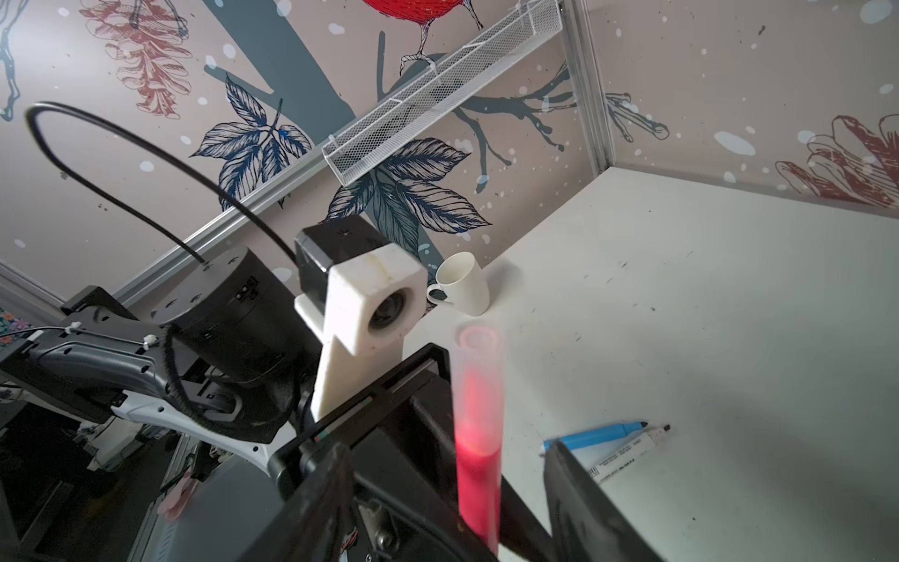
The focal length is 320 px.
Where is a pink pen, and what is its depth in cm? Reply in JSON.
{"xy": [475, 350], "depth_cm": 8.1}
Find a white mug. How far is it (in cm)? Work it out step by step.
Pixel: (460, 276)
Opposite edges: (454, 307), (472, 254)
Apparent size = √((472 − 454)² + (307 − 254)²) = 56 px
Actual size ≈ 9.8 cm
Distance = focal length × actual size / apparent size = 320 × 9.8 / 56 = 56.0 cm
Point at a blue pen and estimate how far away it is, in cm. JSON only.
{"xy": [607, 434], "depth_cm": 36.7}
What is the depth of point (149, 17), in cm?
43.1
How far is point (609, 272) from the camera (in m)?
0.54
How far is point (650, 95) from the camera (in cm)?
60.5
